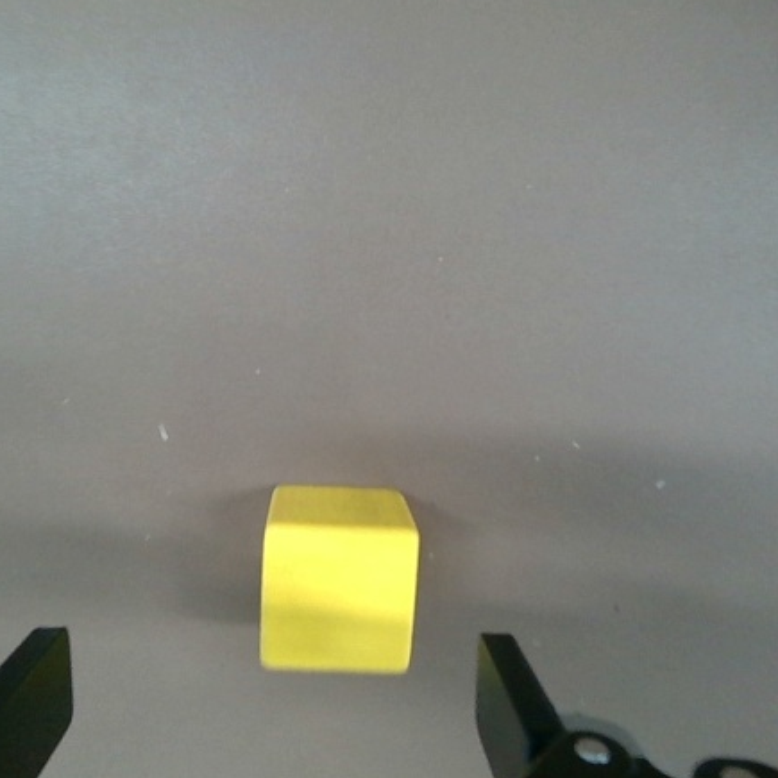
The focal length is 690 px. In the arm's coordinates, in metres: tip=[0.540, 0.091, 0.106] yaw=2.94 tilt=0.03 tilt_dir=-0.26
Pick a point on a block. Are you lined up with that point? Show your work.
Block: pixel (340, 546)
Where the gripper would land: (296, 564)
Error right in the image ~ 0.014 m
Error up in the image ~ 0.006 m
Image right, in the arm's axes = (cos(yaw), sin(yaw)) = (cos(2.94), sin(2.94)) = (-0.980, 0.200)
Image up, in the arm's axes = (-sin(yaw), cos(yaw)) = (-0.200, -0.980)
Move = error right * image right + error up * image up = 0.014 * (-0.980, 0.200) + 0.006 * (-0.200, -0.980) = (-0.015, -0.003) m
Target = tip + move = (0.540, 0.091) + (-0.015, -0.003) = (0.525, 0.088) m
Distance to move = sqrt((-0.015)**2 + (-0.003)**2) = 0.015 m
Lined up (within 0.02 m)? 0.015 < 0.02, so yes
